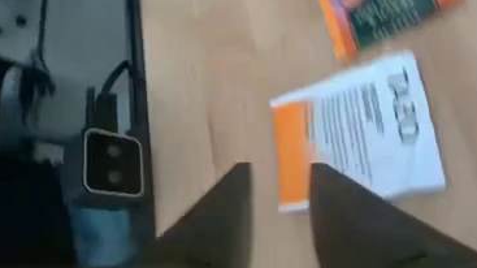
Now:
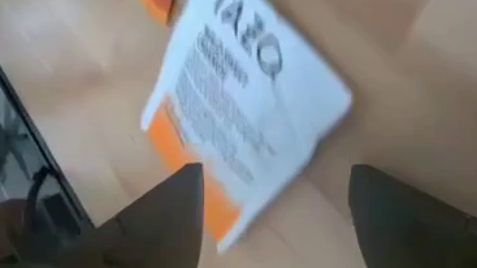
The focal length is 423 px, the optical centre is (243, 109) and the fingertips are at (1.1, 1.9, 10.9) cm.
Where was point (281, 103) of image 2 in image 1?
[398, 160]
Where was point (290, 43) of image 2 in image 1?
[427, 135]
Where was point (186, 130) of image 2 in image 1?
[315, 129]
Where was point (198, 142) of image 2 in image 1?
[321, 141]
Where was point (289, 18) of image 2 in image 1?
[433, 120]
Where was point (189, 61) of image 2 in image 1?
[347, 94]
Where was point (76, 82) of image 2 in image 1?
[220, 33]
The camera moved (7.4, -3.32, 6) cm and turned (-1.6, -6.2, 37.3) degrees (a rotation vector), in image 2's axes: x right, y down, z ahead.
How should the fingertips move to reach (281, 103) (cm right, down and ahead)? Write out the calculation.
In image 1: (398, 160)
Lens distortion: small
Corrected for the turn = (398, 160) rotated by (1.6, 6.2, -37.3) degrees = (445, 27)
Shift in x = 445 - 281 = 164 px
Pixels from centre = 445 - 243 = 202 px
Depth = (focal length * move right - pixels from centre * move ahead) / shift = (423 * 7.4 - 202 * 6) / 164 = (3130.2 - 1212) / 164 = 1918.2 / 164 = 11.7 cm
Right of the camera = (x - centre x) * depth / focal length = (281 - 243) * 11.7 / 423 = 1.1 cm
Down from the camera = (y - centre y) * depth / focal length = (103 - 109) * 11.7 / 423 = -0.2 cm
From the fingertips = (right, down, depth) - fingertips = (1.1, -0.2, 11.7) - (1.1, 1.9, 10.9) = (0.0, -2.1, 0.8) cm
Between the fingers? maybe
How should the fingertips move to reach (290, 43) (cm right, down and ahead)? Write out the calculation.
In image 1: (427, 135)
Lens distortion: small
Corrected for the turn = (427, 135) rotated by (1.6, 6.2, -37.3) degrees = (454, -13)
Shift in x = 454 - 290 = 164 px
Pixels from centre = 454 - 243 = 211 px
Depth = (focal length * move right - pixels from centre * move ahead) / shift = (423 * 7.4 - 211 * 6) / 164 = (3130.2 - 1266) / 164 = 1864.2 / 164 = 11.4 cm
Right of the camera = (x - centre x) * depth / focal length = (290 - 243) * 11.4 / 423 = 1.3 cm
Down from the camera = (y - centre y) * depth / focal length = (43 - 109) * 11.4 / 423 = -1.8 cm
From the fingertips = (right, down, depth) - fingertips = (1.3, -1.8, 11.4) - (1.1, 1.9, 10.9) = (0.2, -3.7, 0.5) cm
Between the fingers? no
